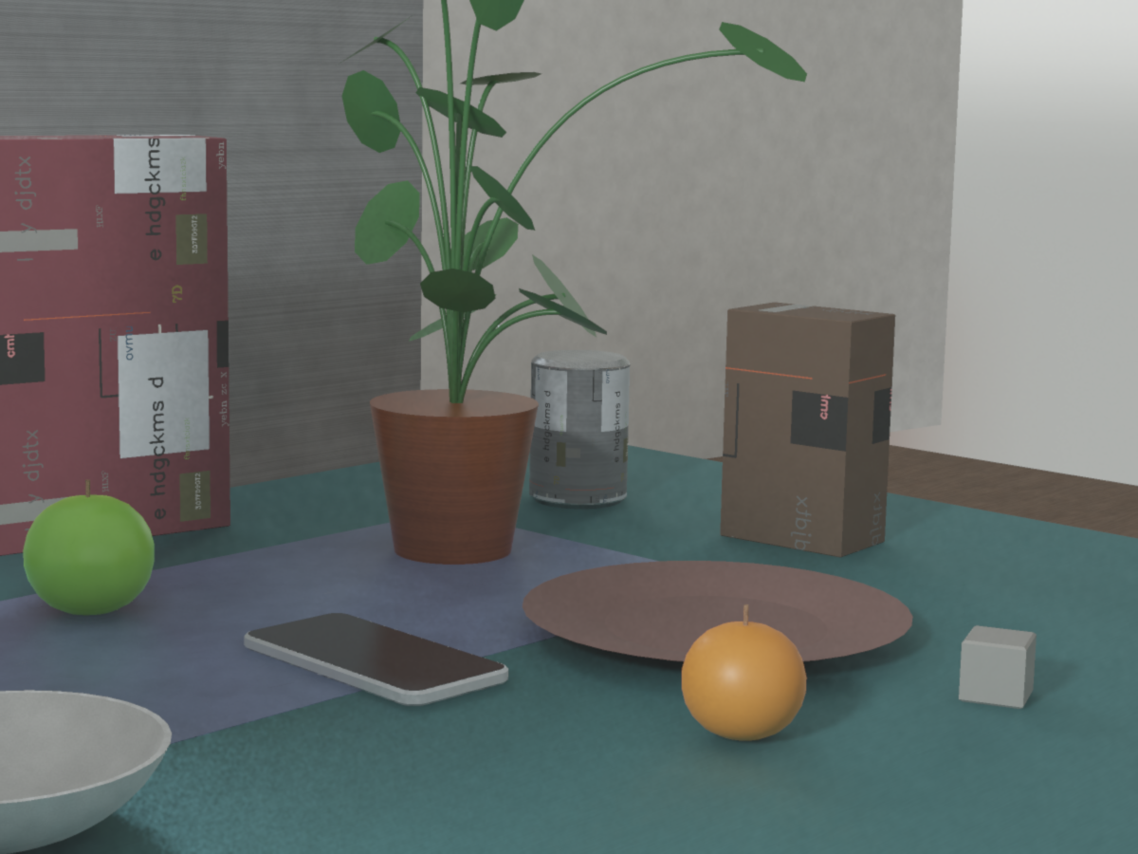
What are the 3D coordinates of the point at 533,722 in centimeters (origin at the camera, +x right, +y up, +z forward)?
(-1.8, -14.8, 101.8)

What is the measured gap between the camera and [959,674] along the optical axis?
1114mm

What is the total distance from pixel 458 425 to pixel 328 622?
193 millimetres

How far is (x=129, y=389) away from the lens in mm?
1370

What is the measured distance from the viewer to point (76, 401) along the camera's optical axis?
1.349 metres

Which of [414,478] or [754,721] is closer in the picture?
[754,721]

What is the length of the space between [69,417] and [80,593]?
214 mm

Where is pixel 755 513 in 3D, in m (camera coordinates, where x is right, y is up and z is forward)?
(0.129, -0.060, 1.411)

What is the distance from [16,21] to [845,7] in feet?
15.767

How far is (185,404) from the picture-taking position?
4.582 feet

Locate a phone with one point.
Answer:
[376, 659]

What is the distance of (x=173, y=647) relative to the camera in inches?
44.66

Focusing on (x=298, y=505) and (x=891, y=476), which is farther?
(x=891, y=476)

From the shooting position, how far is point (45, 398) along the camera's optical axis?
52.59 inches

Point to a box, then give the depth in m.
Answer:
[807, 427], 1.377 m

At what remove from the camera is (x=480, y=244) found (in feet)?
4.549

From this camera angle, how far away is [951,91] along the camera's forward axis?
6.479 meters

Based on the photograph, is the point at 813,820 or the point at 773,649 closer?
the point at 813,820

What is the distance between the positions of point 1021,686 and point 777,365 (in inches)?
15.29
